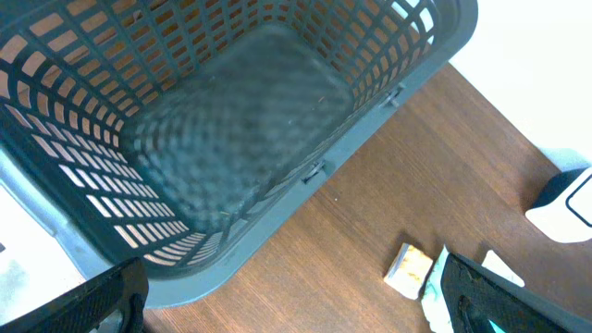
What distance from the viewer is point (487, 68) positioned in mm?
588

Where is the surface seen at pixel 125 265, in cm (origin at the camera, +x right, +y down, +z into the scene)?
(-4.9, 2.8, 8.5)

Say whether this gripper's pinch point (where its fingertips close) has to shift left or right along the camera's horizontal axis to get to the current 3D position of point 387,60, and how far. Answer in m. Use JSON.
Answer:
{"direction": "right", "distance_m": 0.130}

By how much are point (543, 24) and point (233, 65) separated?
0.505 meters

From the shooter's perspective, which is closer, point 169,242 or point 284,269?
point 169,242

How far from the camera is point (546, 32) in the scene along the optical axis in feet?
1.565

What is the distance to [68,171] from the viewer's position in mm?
253

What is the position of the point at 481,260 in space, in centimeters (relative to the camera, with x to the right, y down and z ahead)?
(33.8, 17.0, 54.6)

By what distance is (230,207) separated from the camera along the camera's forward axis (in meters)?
0.469

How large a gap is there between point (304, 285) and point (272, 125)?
269mm

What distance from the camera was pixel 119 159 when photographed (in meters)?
0.420

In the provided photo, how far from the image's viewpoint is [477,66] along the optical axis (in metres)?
0.599

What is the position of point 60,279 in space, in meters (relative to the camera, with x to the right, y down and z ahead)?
(-0.344, 0.164, 0.432)

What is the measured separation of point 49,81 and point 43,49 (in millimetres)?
41

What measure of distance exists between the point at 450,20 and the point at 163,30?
1.120ft

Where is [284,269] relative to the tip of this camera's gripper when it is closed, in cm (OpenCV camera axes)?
(-1.9, 13.2, 39.3)

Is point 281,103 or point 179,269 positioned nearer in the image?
point 179,269

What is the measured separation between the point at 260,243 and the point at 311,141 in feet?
1.028

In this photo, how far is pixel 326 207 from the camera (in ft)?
1.710

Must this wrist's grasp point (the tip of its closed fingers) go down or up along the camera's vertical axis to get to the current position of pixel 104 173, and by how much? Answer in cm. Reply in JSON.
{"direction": "up", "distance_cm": 2.7}

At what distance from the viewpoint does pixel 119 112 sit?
0.434m

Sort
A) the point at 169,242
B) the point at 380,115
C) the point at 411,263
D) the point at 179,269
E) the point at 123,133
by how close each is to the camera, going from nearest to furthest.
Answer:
the point at 179,269, the point at 380,115, the point at 169,242, the point at 123,133, the point at 411,263

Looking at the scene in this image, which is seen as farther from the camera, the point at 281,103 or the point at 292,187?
the point at 281,103

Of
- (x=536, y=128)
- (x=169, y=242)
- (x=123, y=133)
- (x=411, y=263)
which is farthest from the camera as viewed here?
(x=536, y=128)

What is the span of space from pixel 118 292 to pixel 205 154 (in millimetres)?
413

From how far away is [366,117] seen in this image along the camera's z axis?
0.855ft

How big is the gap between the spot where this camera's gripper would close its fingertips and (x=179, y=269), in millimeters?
150
